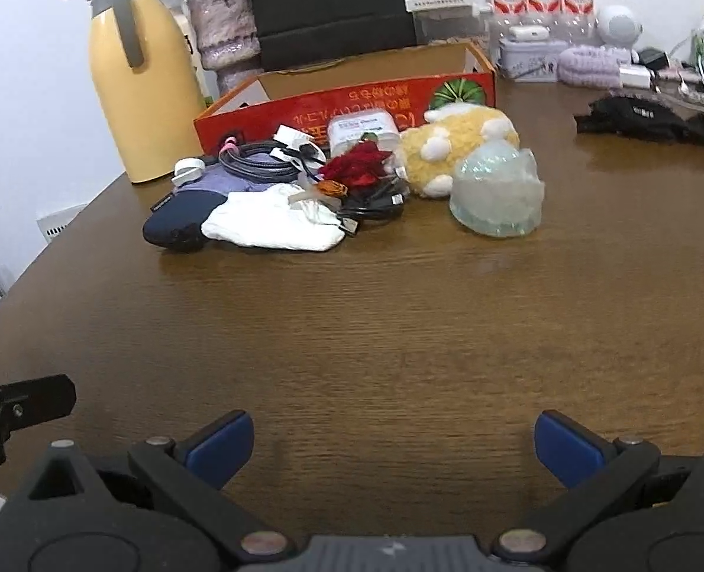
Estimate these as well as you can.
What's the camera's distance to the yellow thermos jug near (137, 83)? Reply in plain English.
Looks like 464mm.
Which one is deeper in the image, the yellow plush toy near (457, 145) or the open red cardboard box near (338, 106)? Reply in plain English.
The open red cardboard box sits farther back.
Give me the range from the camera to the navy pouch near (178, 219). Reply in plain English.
I'd estimate 348mm.
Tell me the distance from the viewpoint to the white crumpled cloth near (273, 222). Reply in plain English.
Its depth is about 325mm.
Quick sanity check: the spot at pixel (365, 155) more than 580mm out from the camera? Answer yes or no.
No
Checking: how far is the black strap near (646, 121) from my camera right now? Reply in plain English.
I'd estimate 355mm.
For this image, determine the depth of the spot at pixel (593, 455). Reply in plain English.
Looks like 87mm.
